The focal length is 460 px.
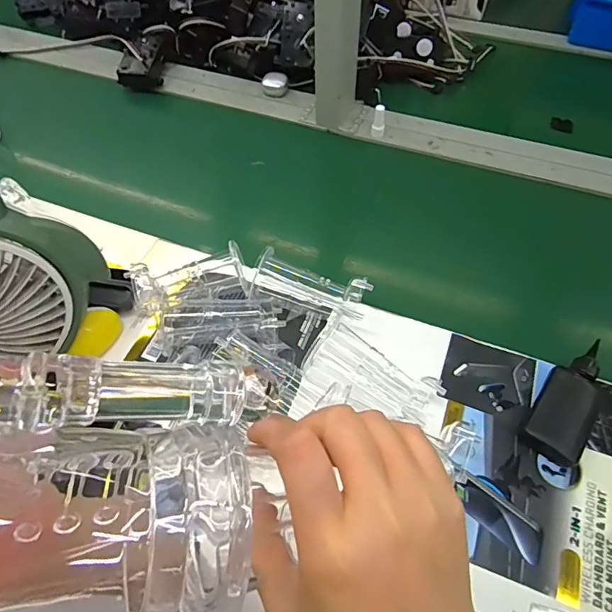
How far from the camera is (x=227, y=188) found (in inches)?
37.39

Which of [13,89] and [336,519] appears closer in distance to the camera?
[336,519]

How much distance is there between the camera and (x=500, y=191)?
835mm

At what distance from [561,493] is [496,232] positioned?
534mm

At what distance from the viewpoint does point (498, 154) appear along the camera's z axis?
710mm

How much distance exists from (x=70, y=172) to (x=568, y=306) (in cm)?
89.2

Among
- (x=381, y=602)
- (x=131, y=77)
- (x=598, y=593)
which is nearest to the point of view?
(x=381, y=602)

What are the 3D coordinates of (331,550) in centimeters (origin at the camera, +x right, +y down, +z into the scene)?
(0.9, 8.7, 16.8)

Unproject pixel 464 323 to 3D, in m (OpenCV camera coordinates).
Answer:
(0.309, 0.032, 0.901)

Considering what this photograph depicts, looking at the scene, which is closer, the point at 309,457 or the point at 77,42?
the point at 309,457

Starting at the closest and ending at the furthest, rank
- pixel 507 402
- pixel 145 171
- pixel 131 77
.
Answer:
pixel 507 402 → pixel 131 77 → pixel 145 171

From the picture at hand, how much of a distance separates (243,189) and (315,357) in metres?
0.56

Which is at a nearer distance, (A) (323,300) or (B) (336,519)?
(B) (336,519)

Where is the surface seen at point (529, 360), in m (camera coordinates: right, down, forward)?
(0.248, 0.059, 0.512)

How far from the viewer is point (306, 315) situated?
54.5 centimetres

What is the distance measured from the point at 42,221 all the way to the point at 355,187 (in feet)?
2.15

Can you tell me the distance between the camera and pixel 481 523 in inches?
16.88

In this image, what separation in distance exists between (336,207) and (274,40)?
336 millimetres

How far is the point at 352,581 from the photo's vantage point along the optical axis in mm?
167

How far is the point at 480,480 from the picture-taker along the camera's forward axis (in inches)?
17.58

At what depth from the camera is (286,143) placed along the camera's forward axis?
3.049 ft

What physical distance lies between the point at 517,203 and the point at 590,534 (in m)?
0.57

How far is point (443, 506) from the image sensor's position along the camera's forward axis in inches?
7.66
